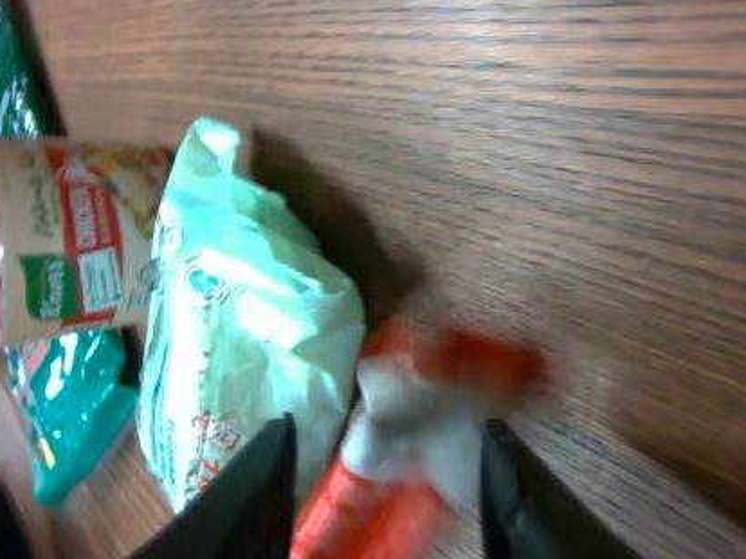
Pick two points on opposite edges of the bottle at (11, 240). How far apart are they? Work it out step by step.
Physical size ≈ 6.0 cm
Opposite edges: (9, 343), (14, 141)
Size in the image = √((14 - 9)² + (343 - 141)²) = 202 px
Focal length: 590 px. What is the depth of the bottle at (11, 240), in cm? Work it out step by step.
Distance = focal length · physical size / size in the image = 590 · 6.0 / 202 = 17.5 cm
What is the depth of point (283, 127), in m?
0.16
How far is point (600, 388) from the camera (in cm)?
10.2
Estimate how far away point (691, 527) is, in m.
0.09
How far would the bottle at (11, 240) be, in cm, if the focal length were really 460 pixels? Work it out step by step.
Distance = focal length · physical size / size in the image = 460 · 6.0 / 202 = 13.7 cm
